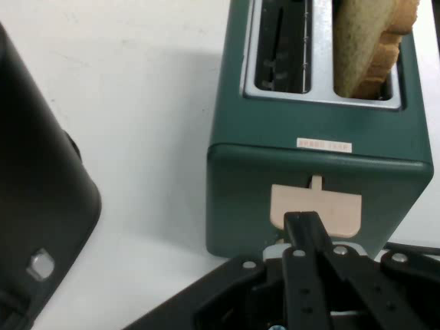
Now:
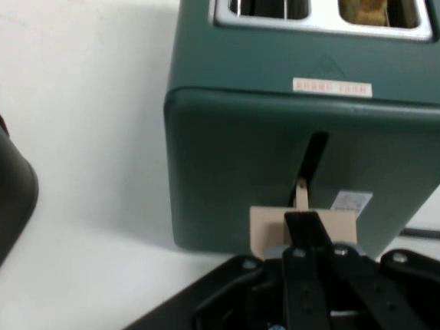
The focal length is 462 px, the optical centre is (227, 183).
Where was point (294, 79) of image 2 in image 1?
[298, 138]
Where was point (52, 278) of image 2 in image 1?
[112, 274]
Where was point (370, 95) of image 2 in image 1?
[350, 151]
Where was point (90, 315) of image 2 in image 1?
[142, 303]
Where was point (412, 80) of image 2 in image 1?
[382, 140]
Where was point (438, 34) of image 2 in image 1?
[405, 105]
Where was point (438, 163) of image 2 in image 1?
[403, 198]
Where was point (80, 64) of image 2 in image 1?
[132, 100]
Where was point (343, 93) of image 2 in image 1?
[332, 149]
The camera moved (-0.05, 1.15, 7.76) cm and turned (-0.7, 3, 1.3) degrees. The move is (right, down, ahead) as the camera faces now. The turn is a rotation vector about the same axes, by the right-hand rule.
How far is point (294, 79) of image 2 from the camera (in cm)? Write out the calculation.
Same point in image 1: (298, 138)
Lens distortion: small
Without the rotation = (298, 138) rotated by (0.7, -3, -1.3) degrees = (272, 131)
Shift in y = 131 - 79 = 52 px
Pixels from centre = 131 - 183 = -52 px
Depth = (focal length * move down - pixels from centre * move ahead) / shift = (462 * 1.15 - (-52) * 7.76) / 52 = (531.3 - (-403.52)) / 52 = 934.82 / 52 = 18.0 cm
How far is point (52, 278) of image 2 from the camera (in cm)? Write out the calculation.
Same point in image 1: (112, 274)
Lens distortion: small
Without the rotation = (112, 274) rotated by (0.7, -3, -1.3) degrees = (88, 272)
Shift in x = 88 - 52 = 36 px
Pixels from centre = 88 - 227 = -139 px
Depth = (focal length * move right - pixels from centre * move ahead) / shift = (462 * (-0.05) - (-139) * 7.76) / 36 = (-23.1 - (-1078.64)) / 36 = 1055.54 / 36 = 29.3 cm
